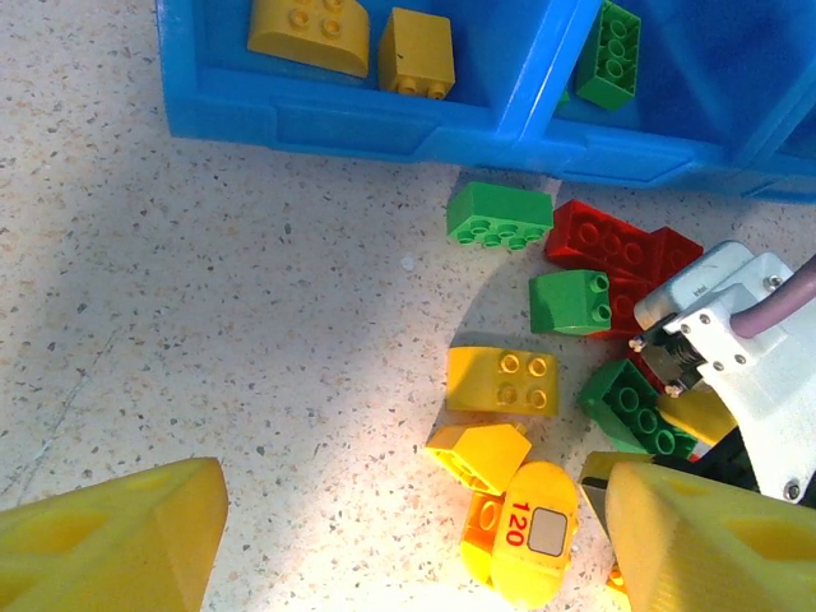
### If a robot mixed up left and right and fetched what it thought was the left one of the yellow brick at (415, 51) and the green brick at (568, 300) in this image, which would it bring, the green brick at (568, 300) or the yellow brick at (415, 51)? Answer in JSON.
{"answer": "the green brick"}

### Shifting my gaze from the yellow brick at (415, 51) to the green brick at (568, 300) in this shot, do my eyes move left or right? Answer in JSON.
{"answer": "right"}

